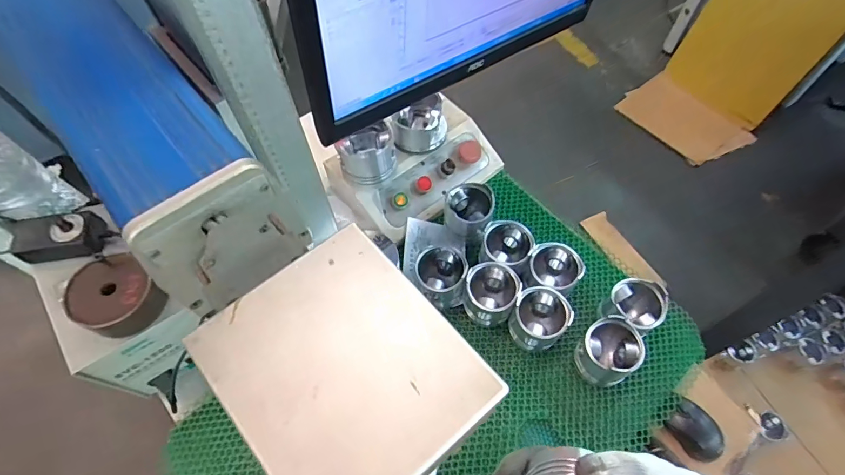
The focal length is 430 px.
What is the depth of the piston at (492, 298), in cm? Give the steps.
Opposite edges: (491, 261), (491, 327)
Physical span ~ 9.5 cm
Span in the image = 327 - 261 = 66 px
Depth = focal length * physical span / span in the image = 430 * 9.5 / 66 = 61.9 cm
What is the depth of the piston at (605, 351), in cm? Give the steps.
Opposite edges: (580, 376), (637, 331)
Physical span ~ 9.9 cm
Span in the image = sqrt((637 - 580)**2 + (376 - 331)**2) = 73 px
Depth = focal length * physical span / span in the image = 430 * 9.9 / 73 = 58.3 cm
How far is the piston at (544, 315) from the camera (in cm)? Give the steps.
Opposite edges: (508, 319), (573, 318)
Physical span ~ 9.3 cm
Span in the image = sqrt((573 - 508)**2 + (319 - 318)**2) = 65 px
Depth = focal length * physical span / span in the image = 430 * 9.3 / 65 = 61.5 cm
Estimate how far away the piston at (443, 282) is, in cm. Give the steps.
Opposite edges: (439, 246), (439, 310)
Physical span ~ 9.4 cm
Span in the image = 310 - 246 = 64 px
Depth = focal length * physical span / span in the image = 430 * 9.4 / 64 = 63.2 cm
